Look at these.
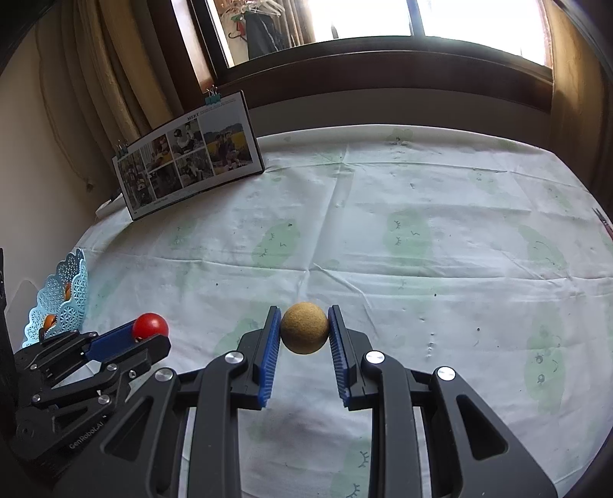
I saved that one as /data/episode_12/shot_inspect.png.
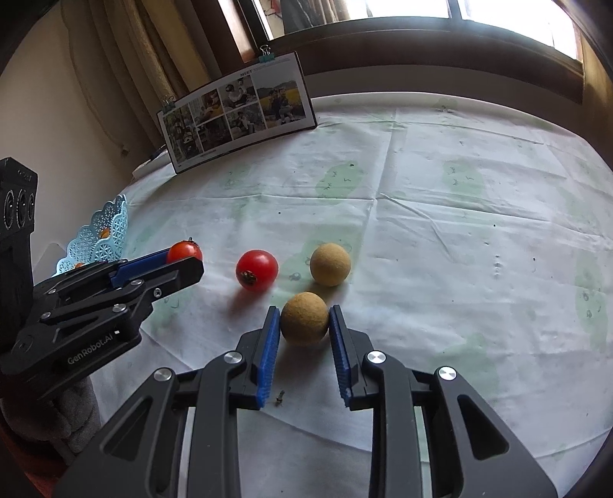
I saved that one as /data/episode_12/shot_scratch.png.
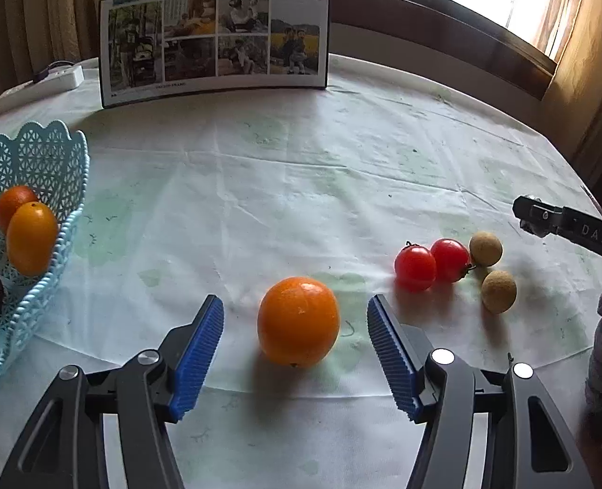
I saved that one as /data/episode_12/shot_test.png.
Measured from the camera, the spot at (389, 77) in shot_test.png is 407 millimeters away.
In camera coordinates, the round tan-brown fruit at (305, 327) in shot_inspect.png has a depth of 109 millimeters.
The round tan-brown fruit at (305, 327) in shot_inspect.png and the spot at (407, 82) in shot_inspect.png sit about 678 millimeters from each other.
